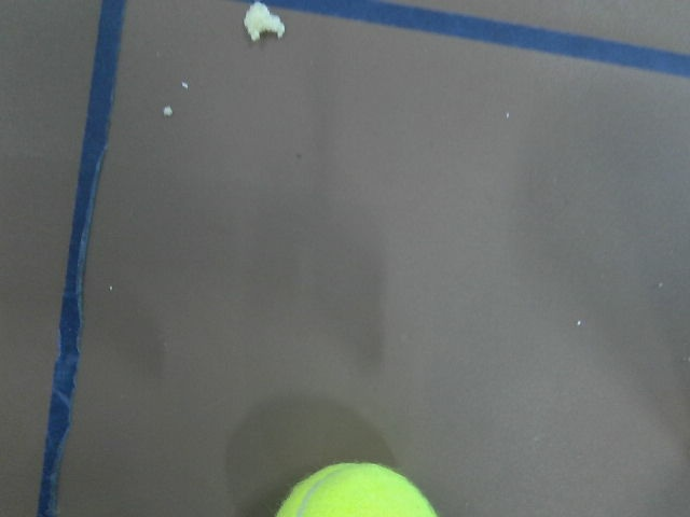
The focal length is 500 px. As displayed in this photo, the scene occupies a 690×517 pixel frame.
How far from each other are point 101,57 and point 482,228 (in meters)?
0.176

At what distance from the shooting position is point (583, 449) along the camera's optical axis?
225 mm

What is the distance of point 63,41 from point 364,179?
0.450ft

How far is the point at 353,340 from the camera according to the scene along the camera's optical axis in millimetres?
218

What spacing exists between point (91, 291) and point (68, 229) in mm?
27

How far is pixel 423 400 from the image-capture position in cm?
22.0

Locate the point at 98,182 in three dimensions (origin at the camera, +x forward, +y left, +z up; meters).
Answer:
(0.210, 0.103, 0.033)

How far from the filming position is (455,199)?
0.712ft

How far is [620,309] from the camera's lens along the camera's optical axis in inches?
8.76

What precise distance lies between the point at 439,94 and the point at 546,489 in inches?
7.14

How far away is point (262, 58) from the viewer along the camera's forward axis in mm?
210

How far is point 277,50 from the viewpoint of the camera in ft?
0.691

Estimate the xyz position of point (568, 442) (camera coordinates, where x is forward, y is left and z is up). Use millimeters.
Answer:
(224, -100, -81)

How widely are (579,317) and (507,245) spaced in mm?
46

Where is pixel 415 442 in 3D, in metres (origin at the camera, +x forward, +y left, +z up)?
(0.221, -0.031, -0.080)

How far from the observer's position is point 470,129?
21.6cm

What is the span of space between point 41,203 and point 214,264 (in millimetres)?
76

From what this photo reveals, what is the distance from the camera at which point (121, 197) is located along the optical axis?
210 millimetres
